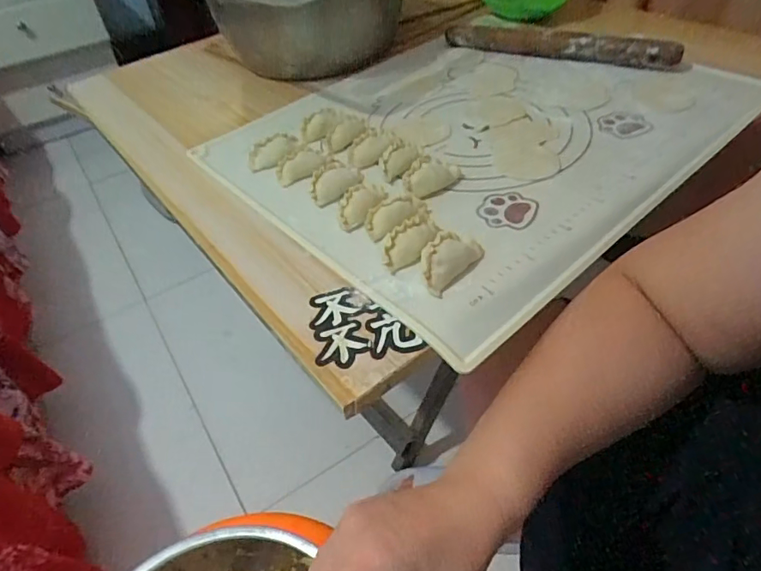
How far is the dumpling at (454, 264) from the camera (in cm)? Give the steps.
Edges: (428, 290), (479, 244)
Actual size ≈ 5.1 cm
Apparent size = √((479 - 428)² + (290 - 244)²) = 69 px
Focal length ≈ 510 px
Distance from the camera = focal length · actual size / apparent size = 510 · 5.1 / 69 = 37.7 cm
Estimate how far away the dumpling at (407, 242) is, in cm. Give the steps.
Edges: (383, 262), (434, 222)
Actual size ≈ 5.0 cm
Apparent size = √((434 - 383)² + (262 - 222)²) = 65 px
Distance from the camera = focal length · actual size / apparent size = 510 · 5.0 / 65 = 39.2 cm
